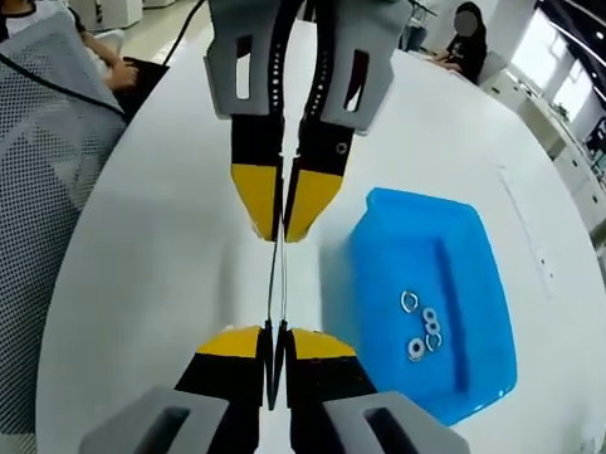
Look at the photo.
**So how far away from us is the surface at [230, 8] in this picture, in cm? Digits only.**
7.5

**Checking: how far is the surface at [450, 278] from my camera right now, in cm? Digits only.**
22.2

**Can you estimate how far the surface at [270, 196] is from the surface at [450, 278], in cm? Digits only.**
19.6

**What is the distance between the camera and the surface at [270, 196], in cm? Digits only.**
12.2

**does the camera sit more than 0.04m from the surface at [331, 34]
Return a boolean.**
true

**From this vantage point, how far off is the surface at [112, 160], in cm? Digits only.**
20.0

